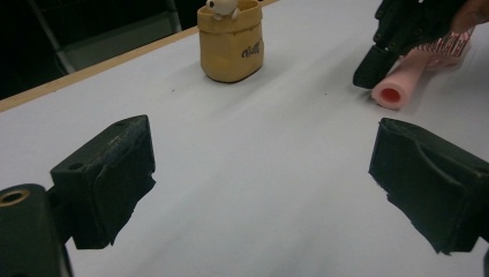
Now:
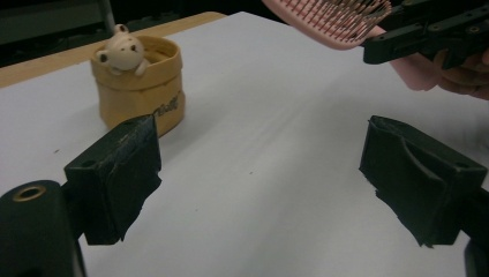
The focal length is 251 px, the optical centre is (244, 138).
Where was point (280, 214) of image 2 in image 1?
[354, 118]
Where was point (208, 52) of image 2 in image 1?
[275, 23]
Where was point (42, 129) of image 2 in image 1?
[160, 80]
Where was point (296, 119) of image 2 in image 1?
hidden
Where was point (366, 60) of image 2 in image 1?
moved
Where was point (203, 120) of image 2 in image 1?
[279, 66]
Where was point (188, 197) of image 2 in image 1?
[275, 111]
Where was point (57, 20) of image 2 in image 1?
[138, 36]
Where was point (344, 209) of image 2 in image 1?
[414, 114]
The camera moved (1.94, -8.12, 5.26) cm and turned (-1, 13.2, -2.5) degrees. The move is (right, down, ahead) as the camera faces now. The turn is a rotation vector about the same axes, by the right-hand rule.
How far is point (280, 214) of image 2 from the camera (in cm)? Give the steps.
In image 1: (354, 118)
Lens distortion: small
Corrected for the turn = (354, 118) rotated by (1, -13.2, 2.5) degrees = (291, 118)
Parallax in y = 118 - 214 = -96 px
Pixels from centre = 118 - 138 = -20 px
Depth = (focal length * move down - pixels from centre * move ahead) / parallax = (251 * (-8.12) - (-20) * 5.26) / (-96) = (-2038.12 - (-105.2)) / (-96) = -1932.92 / (-96) = 20.1 cm
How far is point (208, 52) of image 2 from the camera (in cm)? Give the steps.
In image 1: (275, 23)
Lens distortion: small
Corrected for the turn = (275, 23) rotated by (1, -13.2, 2.5) degrees = (222, 18)
Parallax in y = 18 - 52 = -34 px
Pixels from centre = 18 - 138 = -120 px
Depth = (focal length * move down - pixels from centre * move ahead) / parallax = (251 * (-8.12) - (-120) * 5.26) / (-34) = (-2038.12 - (-631.2)) / (-34) = -1406.92 / (-34) = 41.4 cm
